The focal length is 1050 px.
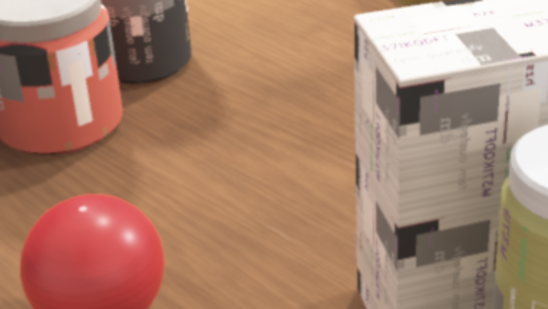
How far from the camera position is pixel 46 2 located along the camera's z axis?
657mm

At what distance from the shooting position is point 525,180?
1.335ft

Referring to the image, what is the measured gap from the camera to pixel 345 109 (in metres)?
0.719

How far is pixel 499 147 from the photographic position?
18.03 inches

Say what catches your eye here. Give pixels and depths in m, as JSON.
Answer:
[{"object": "jar", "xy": [48, 62], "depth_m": 0.648}, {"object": "ball", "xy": [92, 265], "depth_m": 0.508}]

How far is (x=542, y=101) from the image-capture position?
1.475ft

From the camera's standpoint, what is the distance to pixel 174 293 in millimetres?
575
